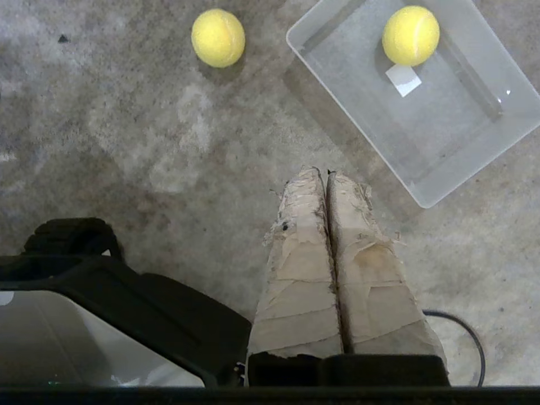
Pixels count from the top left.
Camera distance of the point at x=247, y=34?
Roughly 19.0in.

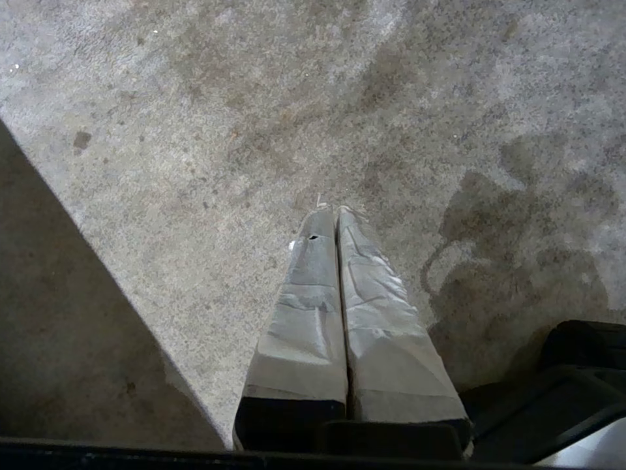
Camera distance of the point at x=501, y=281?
Roughly 21.3in.

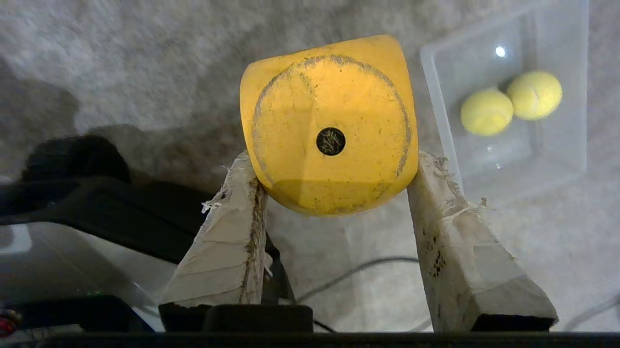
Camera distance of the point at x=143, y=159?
Roughly 19.9in.

